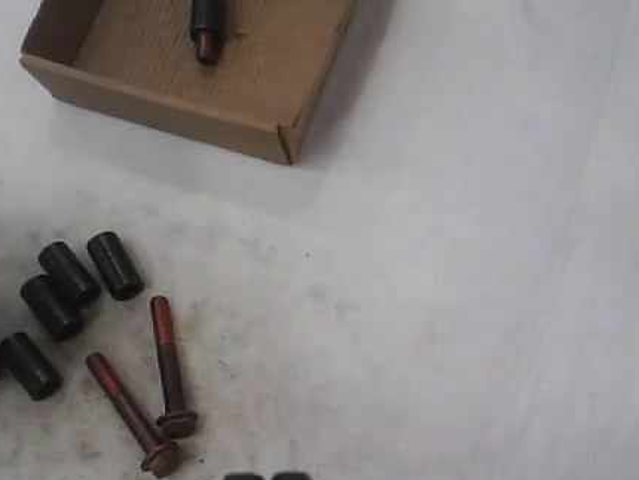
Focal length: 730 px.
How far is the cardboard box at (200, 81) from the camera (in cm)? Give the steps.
Actual size ~ 15.7 cm
Endpoints: (39, 81), (323, 81)
Apparent size = 323 - 39 = 284 px
Distance = focal length * actual size / apparent size = 730 * 15.7 / 284 = 40.4 cm
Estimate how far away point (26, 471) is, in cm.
36.9
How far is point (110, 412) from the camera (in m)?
0.37
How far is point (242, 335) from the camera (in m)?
0.37
